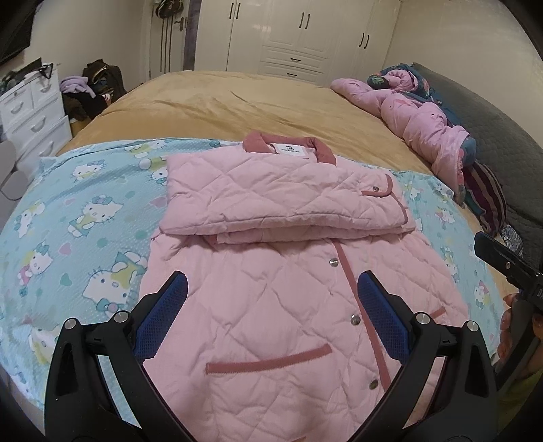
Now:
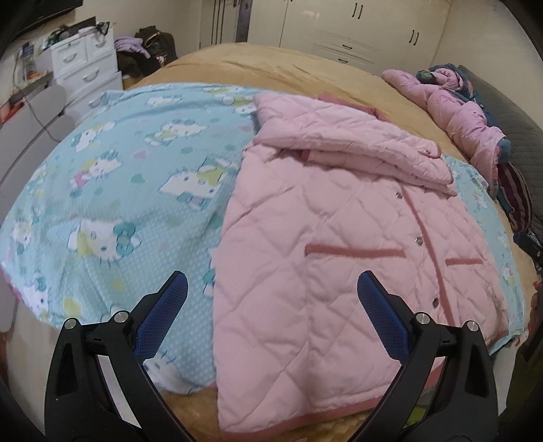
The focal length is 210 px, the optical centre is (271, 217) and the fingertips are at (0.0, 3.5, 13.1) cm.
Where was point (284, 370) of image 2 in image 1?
out of view
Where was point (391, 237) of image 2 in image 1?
[313, 332]
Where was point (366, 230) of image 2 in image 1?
[279, 332]
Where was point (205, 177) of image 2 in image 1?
[118, 278]
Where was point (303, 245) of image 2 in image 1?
[203, 364]
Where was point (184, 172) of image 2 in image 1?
[100, 272]
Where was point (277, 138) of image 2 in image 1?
[177, 228]
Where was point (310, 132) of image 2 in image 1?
[212, 214]
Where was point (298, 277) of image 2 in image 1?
[201, 394]
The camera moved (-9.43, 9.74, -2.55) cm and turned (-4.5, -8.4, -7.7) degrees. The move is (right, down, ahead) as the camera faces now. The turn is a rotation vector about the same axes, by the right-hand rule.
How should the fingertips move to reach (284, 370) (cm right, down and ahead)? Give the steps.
Match in image 1: out of view, so can't triangulate
Depth by eye ≈ 13.8 cm
Right of the camera ≈ 1.1 cm
Down from the camera ≈ 12.6 cm
Offset = (right, down, depth) − fingertips = (1.1, 12.6, 13.8) − (0.0, 3.5, 13.1) = (1.1, 9.1, 0.7) cm
Between the fingers? no
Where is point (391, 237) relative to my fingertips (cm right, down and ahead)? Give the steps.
Match in image 1: (313, 332)
Lens distortion: too large to triangulate
Depth by eye ≈ 24.1 cm
Right of the camera ≈ 15.7 cm
Down from the camera ≈ 2.6 cm
Offset = (right, down, depth) − fingertips = (15.7, 2.6, 24.1) − (0.0, 3.5, 13.1) = (15.7, -0.9, 11.0) cm
Between the fingers? no
